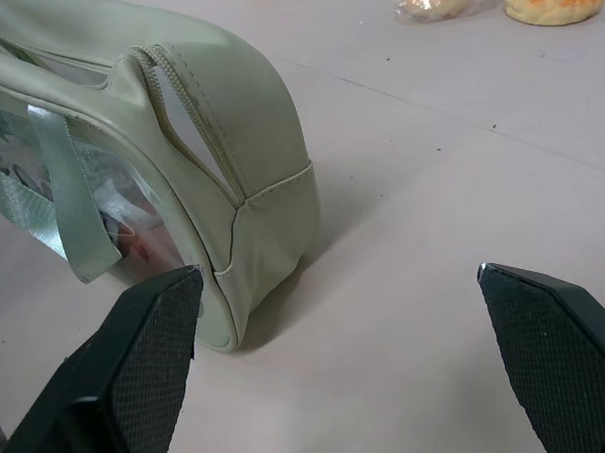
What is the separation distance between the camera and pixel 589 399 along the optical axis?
63 mm

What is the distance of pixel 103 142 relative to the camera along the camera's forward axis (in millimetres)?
142

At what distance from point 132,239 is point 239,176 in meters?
0.076

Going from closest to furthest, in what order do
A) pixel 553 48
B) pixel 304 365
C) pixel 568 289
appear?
pixel 568 289
pixel 304 365
pixel 553 48

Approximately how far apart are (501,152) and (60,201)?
28.3 centimetres

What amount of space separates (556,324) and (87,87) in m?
0.161

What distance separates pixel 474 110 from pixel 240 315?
264 mm

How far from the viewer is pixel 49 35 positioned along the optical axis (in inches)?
7.24

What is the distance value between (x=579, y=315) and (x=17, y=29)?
0.242 meters

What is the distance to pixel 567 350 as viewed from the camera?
6.8 cm

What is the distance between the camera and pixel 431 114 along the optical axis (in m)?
0.342

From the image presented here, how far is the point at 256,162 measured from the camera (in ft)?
0.585

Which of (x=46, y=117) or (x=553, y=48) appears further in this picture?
(x=553, y=48)

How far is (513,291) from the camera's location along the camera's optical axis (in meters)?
0.087

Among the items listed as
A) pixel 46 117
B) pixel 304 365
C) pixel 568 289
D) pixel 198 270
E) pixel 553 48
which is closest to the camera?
pixel 568 289

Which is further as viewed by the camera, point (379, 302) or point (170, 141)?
point (379, 302)

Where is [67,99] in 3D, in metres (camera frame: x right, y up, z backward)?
(-0.082, 0.044, -0.140)

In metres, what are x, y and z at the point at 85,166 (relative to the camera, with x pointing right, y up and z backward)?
(-0.083, 0.023, -0.155)

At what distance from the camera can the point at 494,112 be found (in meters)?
0.329

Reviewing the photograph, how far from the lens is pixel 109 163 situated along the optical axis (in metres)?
0.149

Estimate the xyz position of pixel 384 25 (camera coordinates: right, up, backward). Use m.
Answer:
(0.097, 0.238, -0.476)

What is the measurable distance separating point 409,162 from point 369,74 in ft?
0.487
